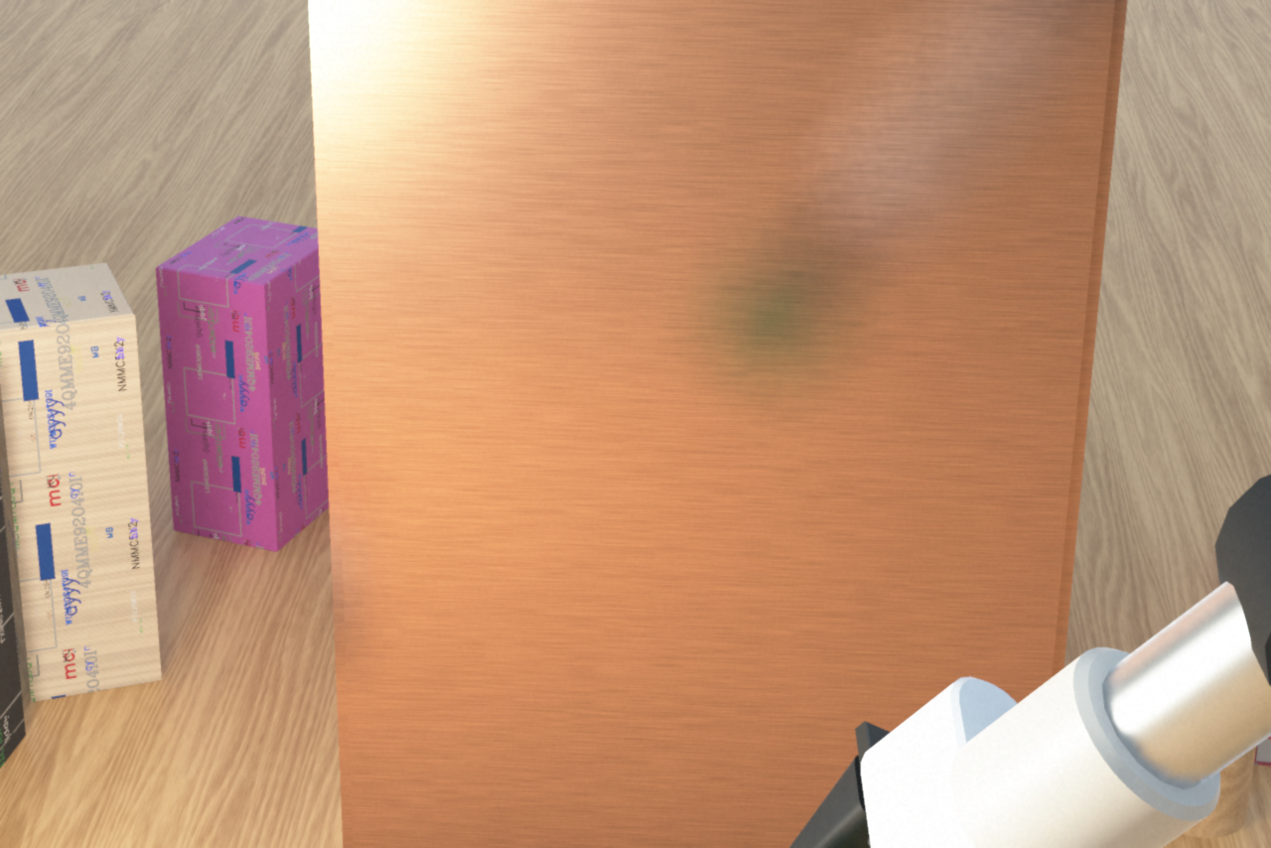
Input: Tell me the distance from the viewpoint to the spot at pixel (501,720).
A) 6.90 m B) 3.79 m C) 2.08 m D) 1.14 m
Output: D)
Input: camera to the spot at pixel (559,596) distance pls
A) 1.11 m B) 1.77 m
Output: A)
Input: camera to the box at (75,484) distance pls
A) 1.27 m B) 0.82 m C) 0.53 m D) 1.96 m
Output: A)
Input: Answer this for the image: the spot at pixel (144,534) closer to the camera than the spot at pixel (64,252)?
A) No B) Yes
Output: B)
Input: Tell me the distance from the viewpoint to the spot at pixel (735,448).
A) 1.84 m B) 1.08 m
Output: B)
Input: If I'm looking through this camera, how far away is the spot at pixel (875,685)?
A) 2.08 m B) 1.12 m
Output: B)
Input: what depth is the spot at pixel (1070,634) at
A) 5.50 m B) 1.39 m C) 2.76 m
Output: B)
